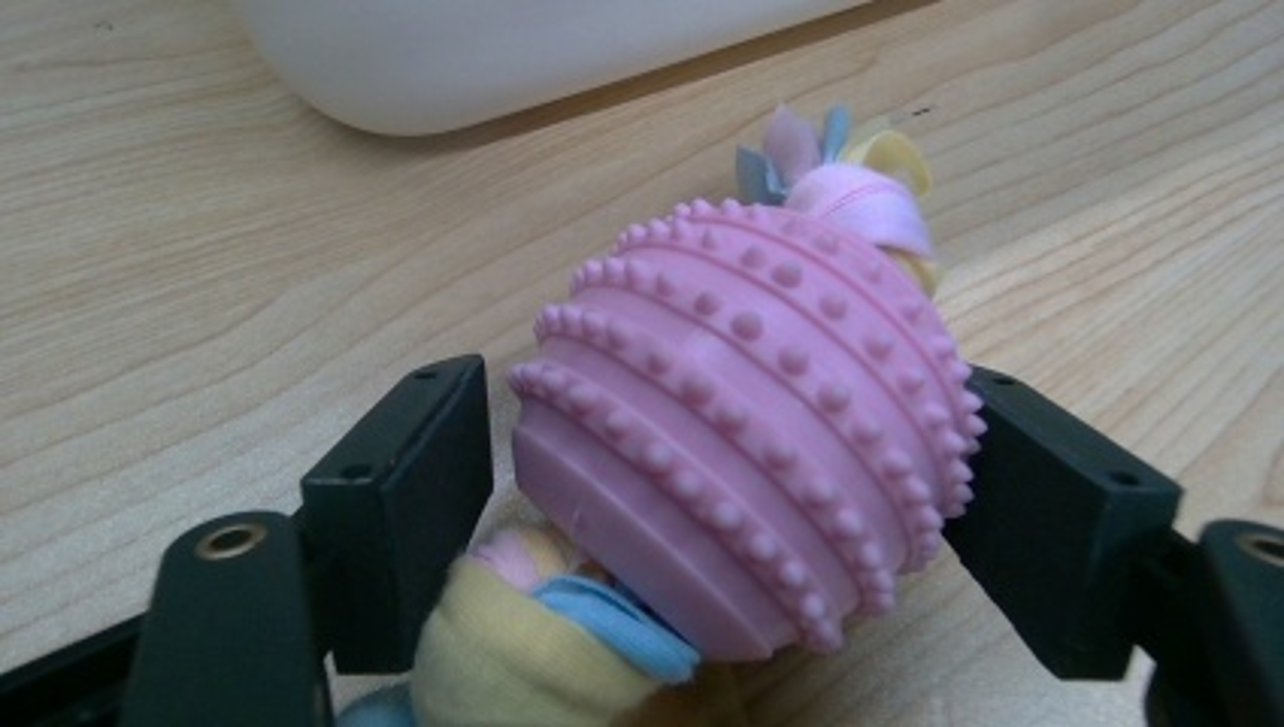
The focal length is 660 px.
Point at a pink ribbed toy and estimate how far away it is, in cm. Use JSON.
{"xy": [746, 431], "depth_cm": 5.6}
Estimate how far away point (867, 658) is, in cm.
10.2
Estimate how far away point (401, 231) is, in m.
0.138
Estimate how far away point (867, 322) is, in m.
0.061
